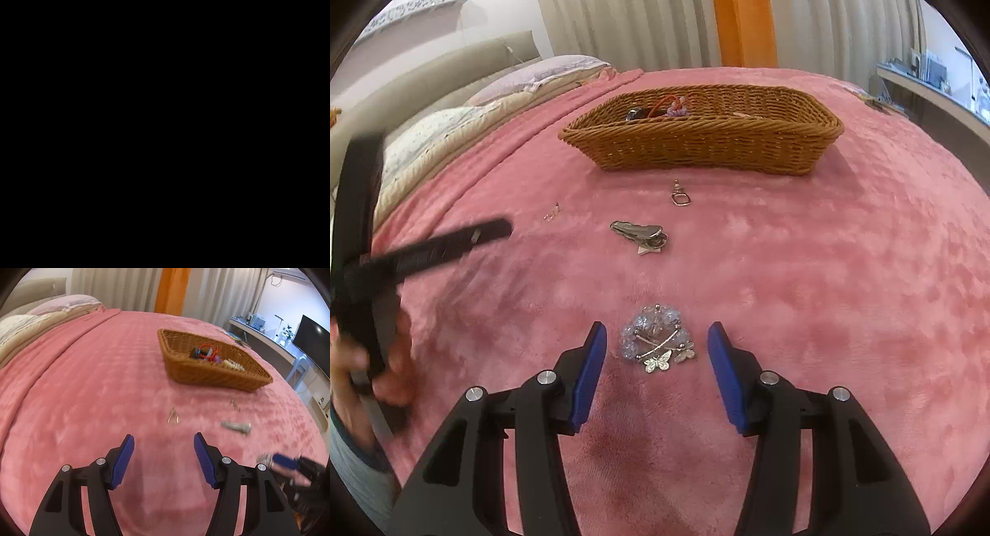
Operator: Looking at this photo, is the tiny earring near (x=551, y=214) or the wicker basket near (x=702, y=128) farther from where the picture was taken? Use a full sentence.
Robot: Between the tiny earring near (x=551, y=214) and the wicker basket near (x=702, y=128), the more distant from the lens is the tiny earring.
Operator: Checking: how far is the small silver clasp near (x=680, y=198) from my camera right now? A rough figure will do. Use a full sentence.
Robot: The photo places the small silver clasp near (x=680, y=198) at a depth of 0.21 metres.
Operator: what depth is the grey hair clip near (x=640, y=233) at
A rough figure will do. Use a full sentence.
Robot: The photo places the grey hair clip near (x=640, y=233) at a depth of 0.18 metres.
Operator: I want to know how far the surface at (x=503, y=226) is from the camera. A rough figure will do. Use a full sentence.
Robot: Along the camera's viewing axis, the surface at (x=503, y=226) is 0.17 metres out.
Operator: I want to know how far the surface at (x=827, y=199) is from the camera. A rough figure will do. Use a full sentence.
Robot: The surface at (x=827, y=199) sits 0.18 metres from the camera.
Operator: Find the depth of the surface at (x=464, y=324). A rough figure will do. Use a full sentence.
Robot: Relative to the camera, the surface at (x=464, y=324) sits at a depth of 0.16 metres.
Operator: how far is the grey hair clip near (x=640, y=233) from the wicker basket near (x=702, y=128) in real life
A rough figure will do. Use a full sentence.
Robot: Between the wicker basket near (x=702, y=128) and the grey hair clip near (x=640, y=233), the distance is 0.10 metres.
